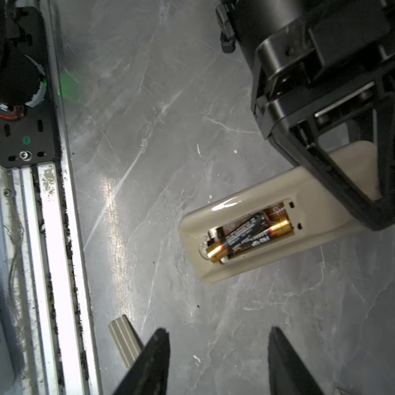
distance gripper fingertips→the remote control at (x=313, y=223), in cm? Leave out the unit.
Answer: 8.5
